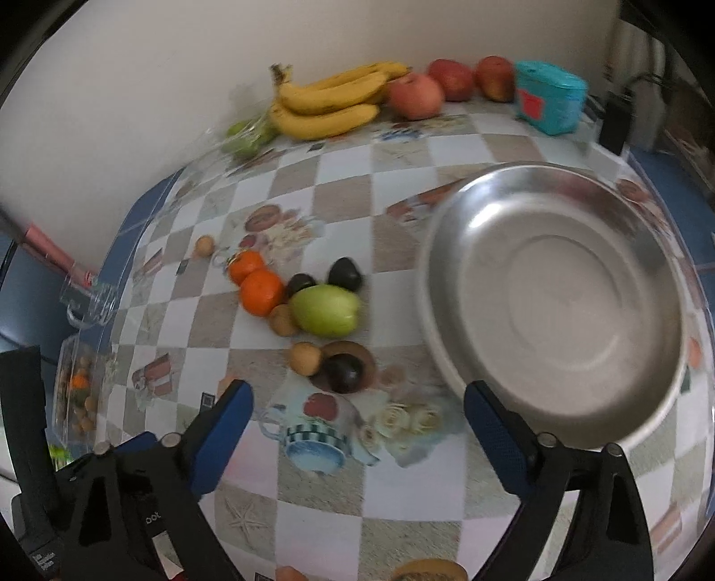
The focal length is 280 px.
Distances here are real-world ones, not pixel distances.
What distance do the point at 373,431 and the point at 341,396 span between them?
3.4 centimetres

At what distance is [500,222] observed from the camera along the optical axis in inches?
7.98

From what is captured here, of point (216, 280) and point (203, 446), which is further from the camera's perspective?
point (216, 280)

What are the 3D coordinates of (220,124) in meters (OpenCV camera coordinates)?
(-0.279, -0.377, 0.421)

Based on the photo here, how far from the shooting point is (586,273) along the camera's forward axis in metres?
0.164

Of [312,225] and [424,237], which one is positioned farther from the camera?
[312,225]

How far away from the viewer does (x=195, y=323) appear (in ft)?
0.870

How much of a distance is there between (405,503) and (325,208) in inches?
10.68

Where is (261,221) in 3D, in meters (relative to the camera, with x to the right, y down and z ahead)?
(-0.110, -0.100, 0.296)

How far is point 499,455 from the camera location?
0.070 metres

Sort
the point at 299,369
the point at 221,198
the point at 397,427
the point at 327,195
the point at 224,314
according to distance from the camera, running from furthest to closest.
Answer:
the point at 221,198, the point at 327,195, the point at 224,314, the point at 299,369, the point at 397,427

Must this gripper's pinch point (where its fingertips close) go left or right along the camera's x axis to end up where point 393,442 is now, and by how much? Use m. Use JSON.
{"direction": "right", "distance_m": 0.024}

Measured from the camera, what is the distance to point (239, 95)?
0.376 meters

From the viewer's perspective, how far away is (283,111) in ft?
1.075

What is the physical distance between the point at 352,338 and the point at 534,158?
275 mm

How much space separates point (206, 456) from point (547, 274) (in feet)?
0.773

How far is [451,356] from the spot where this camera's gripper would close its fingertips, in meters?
0.059

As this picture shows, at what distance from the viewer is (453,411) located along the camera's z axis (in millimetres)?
161

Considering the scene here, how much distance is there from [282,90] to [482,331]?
41.6 centimetres

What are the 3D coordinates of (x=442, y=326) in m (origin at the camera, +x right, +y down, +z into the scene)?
(0.053, 0.012, 0.163)

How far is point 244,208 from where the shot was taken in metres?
0.320

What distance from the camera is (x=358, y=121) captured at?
308 mm

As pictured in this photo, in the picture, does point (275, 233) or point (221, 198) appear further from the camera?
point (221, 198)

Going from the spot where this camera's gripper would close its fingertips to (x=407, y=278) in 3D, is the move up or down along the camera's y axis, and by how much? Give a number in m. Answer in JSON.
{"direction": "up", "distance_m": 0.059}

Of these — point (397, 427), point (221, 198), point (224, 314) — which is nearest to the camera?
point (397, 427)

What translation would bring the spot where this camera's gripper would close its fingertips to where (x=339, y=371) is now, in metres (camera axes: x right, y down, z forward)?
(-0.012, 0.006, 0.050)

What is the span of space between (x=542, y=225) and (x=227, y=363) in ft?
1.015
